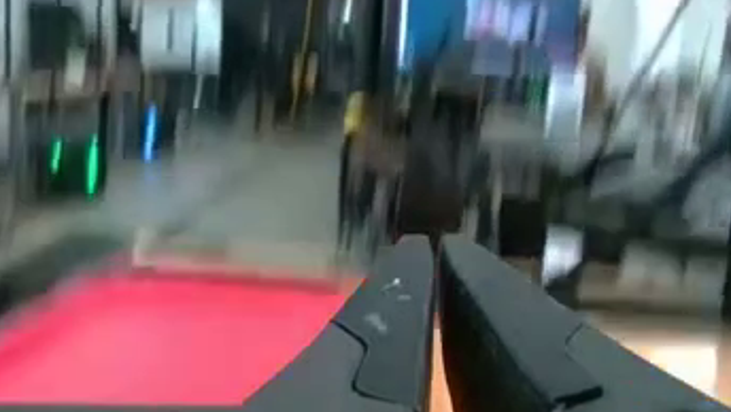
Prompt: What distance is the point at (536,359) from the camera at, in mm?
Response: 67 mm

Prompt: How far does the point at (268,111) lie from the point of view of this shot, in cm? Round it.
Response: 555 cm

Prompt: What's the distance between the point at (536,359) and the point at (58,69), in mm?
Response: 5604 mm

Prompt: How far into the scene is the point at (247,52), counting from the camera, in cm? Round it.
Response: 548 cm

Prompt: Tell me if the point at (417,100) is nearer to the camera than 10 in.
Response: no

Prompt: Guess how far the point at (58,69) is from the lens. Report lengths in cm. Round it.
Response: 507 cm

